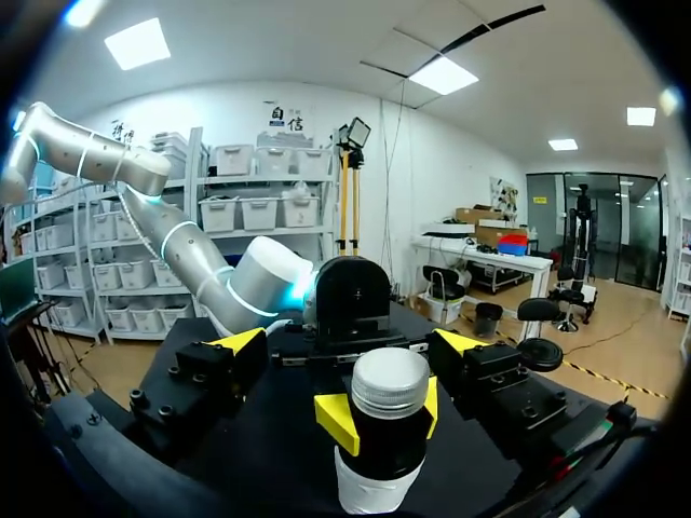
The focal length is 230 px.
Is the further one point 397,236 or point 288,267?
point 397,236

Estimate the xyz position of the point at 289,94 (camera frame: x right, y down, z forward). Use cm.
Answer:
(-64.7, -169.9, 189.9)

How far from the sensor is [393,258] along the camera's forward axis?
2.729 metres

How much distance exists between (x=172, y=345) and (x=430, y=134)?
338.4cm

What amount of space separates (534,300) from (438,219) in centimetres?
213.5

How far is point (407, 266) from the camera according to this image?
284.2 cm

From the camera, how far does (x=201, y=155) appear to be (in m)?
1.551

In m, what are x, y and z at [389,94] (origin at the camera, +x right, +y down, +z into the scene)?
(0.459, -1.948, 2.227)

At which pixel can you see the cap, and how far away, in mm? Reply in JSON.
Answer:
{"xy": [391, 382], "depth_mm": 91}

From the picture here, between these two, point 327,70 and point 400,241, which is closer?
point 327,70

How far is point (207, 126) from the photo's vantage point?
163.7cm

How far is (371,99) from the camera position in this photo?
2287 millimetres

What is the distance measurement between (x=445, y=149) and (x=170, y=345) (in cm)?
354.8

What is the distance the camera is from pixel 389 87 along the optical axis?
207.3cm

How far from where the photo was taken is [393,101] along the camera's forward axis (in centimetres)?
240.6

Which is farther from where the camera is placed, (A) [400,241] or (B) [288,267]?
(A) [400,241]

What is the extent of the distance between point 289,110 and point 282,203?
3.836 ft

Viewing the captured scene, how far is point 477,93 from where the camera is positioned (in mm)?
1886
